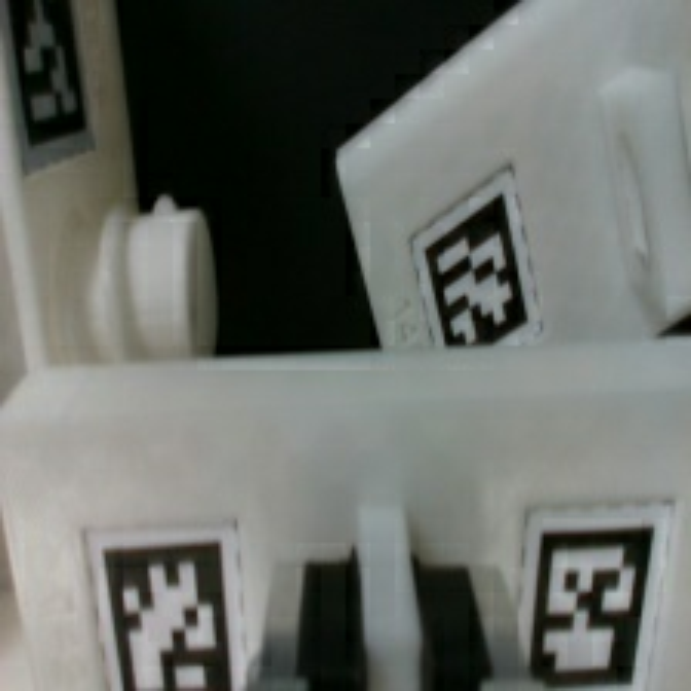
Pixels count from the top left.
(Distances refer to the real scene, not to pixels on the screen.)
- Distance, point (380, 522) to point (41, 134)?
- Roughly 8.0 centimetres.
- Point (41, 134) — depth?
- 9.7 centimetres or so.
- What depth does the camera see point (603, 124) at?
- Its depth is about 11.2 centimetres.
- Estimate the distance that separates point (414, 535) and point (646, 146).
- About 6.7 centimetres.
- point (81, 282) further from lens than point (380, 522)
Return a boolean.
- true
- Can you measure point (603, 124) to point (81, 282)?
- Around 11.6 centimetres.
- When you look at this photo, can you tell me which of the two, point (646, 146) or point (414, 535), is positioned farther away from the camera that took it?
- It's point (646, 146).
